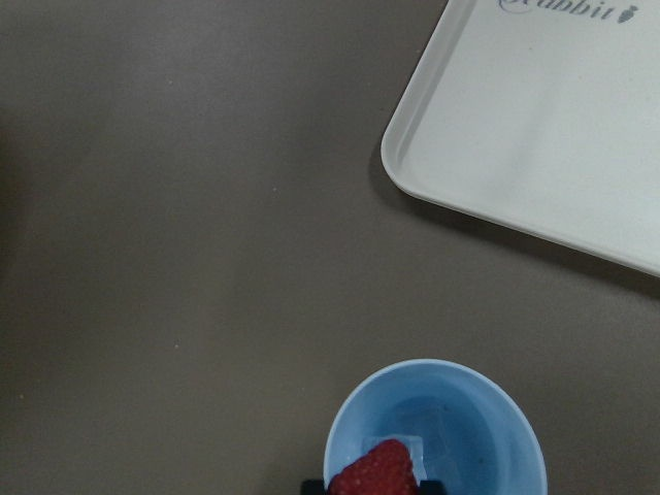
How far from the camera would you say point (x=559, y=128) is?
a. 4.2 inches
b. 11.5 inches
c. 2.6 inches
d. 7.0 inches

b.

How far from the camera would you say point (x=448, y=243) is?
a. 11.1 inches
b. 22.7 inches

a.

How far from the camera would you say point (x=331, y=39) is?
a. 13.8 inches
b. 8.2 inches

a.

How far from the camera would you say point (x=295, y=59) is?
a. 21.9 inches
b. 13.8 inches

b.

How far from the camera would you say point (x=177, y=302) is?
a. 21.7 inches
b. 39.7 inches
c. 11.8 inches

c.

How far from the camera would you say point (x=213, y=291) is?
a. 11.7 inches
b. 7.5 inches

a.

